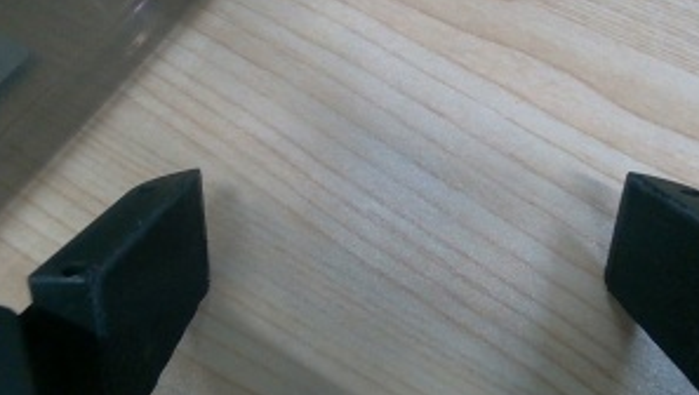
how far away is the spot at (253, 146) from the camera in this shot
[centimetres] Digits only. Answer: 11.5
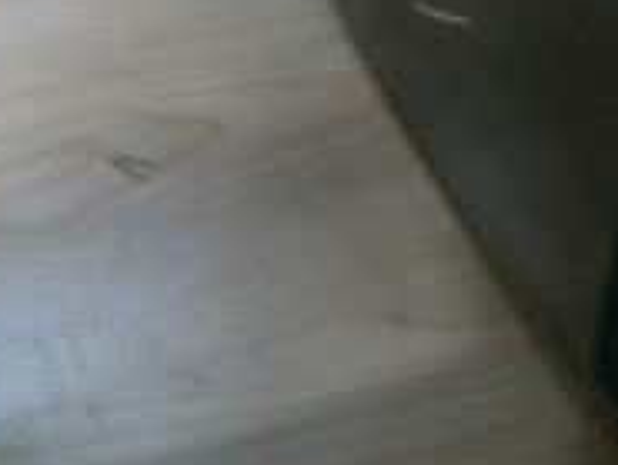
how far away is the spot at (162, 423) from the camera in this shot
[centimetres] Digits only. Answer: 12.2
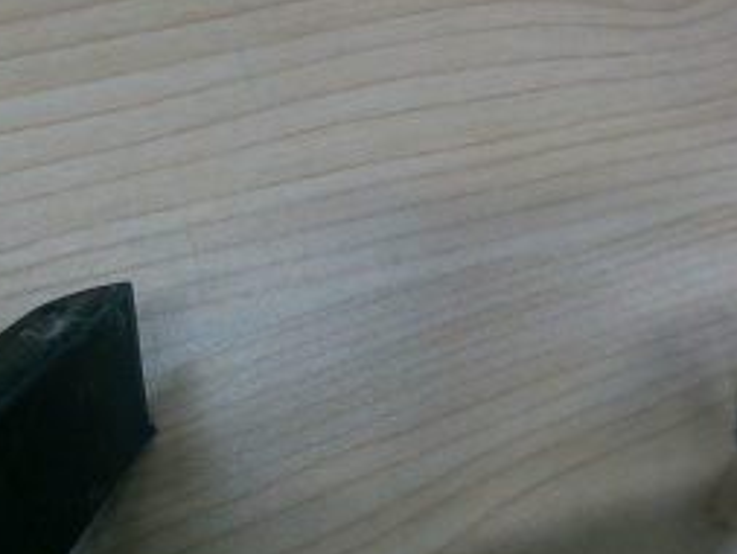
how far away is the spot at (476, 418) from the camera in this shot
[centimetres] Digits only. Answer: 9.7
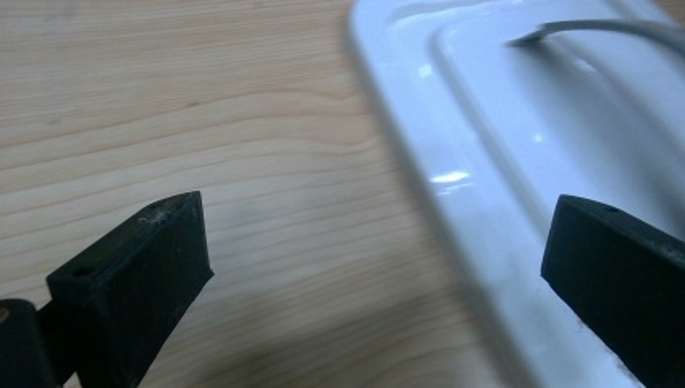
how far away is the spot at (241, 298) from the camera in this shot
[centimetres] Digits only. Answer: 11.9
